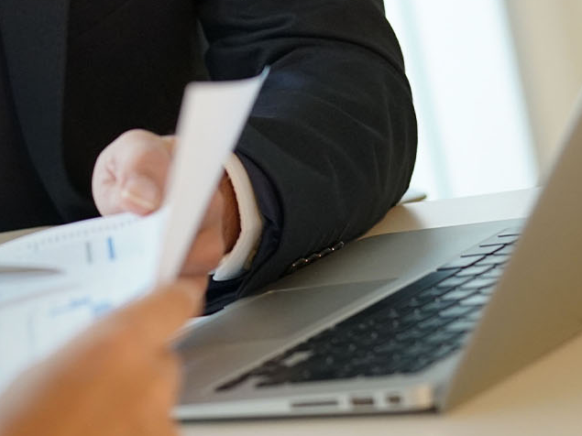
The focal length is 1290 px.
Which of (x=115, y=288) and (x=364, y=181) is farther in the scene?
(x=364, y=181)

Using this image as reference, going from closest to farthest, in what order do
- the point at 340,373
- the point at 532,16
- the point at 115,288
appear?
1. the point at 115,288
2. the point at 340,373
3. the point at 532,16

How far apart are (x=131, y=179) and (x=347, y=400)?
182mm

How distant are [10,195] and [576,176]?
76 cm

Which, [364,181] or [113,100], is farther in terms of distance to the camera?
[113,100]

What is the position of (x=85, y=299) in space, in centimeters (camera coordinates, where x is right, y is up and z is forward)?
(-7, -3, 45)

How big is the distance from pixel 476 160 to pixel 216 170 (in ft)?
7.20

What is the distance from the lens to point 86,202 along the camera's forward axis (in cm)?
112

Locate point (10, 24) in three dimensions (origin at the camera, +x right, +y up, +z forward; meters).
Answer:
(-0.24, 0.17, 1.10)

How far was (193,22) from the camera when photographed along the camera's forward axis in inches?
48.4

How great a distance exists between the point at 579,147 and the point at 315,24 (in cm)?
64

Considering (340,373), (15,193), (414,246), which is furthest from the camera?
(15,193)

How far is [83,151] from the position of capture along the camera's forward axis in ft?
3.75

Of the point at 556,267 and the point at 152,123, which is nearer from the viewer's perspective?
the point at 556,267

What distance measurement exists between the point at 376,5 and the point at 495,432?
724mm

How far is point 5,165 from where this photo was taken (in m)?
1.13

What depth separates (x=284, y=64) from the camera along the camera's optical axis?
1.06 meters

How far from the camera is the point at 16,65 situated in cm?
110

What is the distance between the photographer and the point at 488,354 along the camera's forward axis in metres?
0.49

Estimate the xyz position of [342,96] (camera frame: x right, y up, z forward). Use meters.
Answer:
(0.04, 0.09, 0.96)

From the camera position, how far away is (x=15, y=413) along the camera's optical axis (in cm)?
35

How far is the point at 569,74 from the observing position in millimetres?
2537

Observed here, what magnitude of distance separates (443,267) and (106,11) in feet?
1.76
